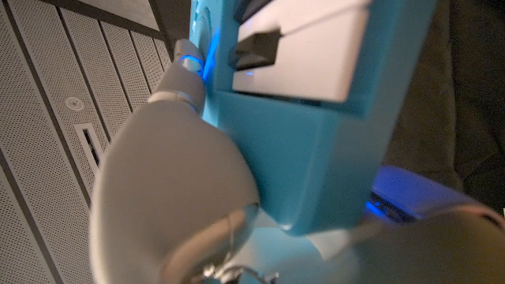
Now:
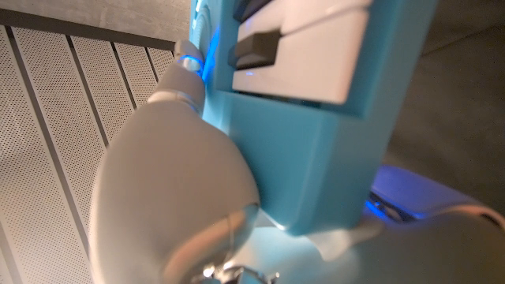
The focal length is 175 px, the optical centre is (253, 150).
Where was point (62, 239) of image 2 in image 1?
out of view
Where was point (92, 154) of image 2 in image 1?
out of view
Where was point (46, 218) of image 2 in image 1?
out of view
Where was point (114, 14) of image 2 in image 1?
out of view
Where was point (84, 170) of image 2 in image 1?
out of view
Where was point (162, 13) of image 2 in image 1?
out of view
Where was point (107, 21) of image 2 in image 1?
out of view
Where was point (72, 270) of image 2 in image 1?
out of view
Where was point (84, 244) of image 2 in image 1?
out of view
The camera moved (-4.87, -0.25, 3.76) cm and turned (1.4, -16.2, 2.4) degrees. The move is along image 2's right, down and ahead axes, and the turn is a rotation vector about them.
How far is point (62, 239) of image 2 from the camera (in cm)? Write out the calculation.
Match in image 1: out of view, so can't triangulate
Estimated depth ≈ 75.3 cm
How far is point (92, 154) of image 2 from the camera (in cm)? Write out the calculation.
Match in image 1: out of view, so can't triangulate
Estimated depth ≈ 89.8 cm
